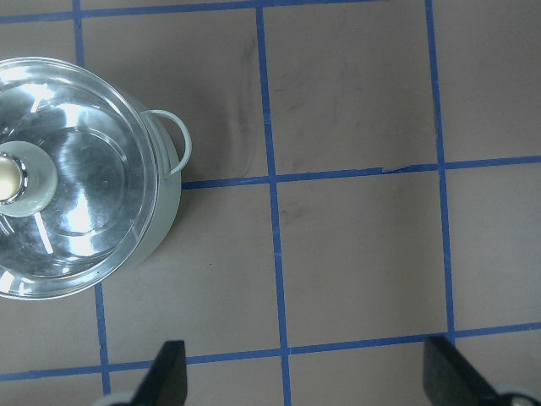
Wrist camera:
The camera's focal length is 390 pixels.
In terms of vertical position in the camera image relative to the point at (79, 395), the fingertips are further up.
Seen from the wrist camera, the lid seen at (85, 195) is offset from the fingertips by 9.6 inches left.
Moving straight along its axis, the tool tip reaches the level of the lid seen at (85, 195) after 12.9 inches.
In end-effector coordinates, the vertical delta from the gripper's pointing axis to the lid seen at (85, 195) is 1.5 inches up.
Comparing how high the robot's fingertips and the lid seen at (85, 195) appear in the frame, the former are lower.
